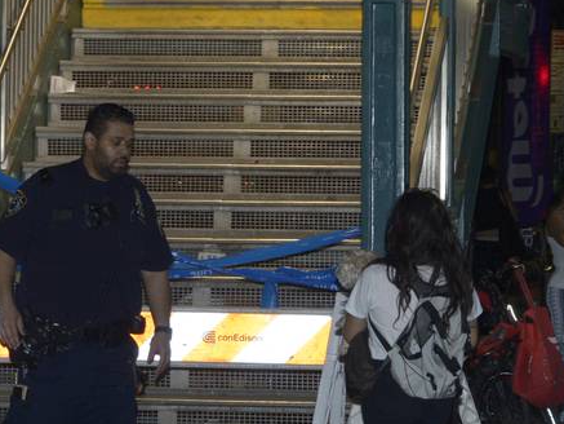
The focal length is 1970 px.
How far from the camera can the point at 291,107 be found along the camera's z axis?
41.3 feet

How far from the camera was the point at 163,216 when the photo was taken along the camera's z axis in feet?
38.7

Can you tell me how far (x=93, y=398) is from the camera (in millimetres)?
8372

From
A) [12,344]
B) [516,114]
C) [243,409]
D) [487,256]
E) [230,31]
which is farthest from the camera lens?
[516,114]

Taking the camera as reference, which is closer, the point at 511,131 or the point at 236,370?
the point at 236,370

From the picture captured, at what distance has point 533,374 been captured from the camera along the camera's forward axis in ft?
35.2

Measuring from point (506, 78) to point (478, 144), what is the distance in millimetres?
8569

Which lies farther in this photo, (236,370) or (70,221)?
(236,370)

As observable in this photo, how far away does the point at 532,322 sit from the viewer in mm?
10814

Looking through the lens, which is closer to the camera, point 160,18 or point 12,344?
point 12,344

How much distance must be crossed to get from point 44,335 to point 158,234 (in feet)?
2.18

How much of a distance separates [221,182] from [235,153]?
0.29 meters

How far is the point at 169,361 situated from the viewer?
8.59m

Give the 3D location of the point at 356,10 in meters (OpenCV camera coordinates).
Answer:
(0.52, -1.40, 13.83)

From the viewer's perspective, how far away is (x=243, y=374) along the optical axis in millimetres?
10725

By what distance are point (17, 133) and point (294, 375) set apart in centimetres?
260

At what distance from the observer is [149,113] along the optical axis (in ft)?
41.2

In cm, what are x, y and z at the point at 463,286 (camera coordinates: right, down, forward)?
(69, 28, 757)

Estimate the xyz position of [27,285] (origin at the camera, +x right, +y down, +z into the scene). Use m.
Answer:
(-1.10, 0.31, 8.45)

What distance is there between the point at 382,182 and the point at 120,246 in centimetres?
127

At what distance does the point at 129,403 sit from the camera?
8412 millimetres

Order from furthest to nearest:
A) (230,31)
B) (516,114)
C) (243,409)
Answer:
1. (516,114)
2. (230,31)
3. (243,409)

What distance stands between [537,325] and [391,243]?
339cm
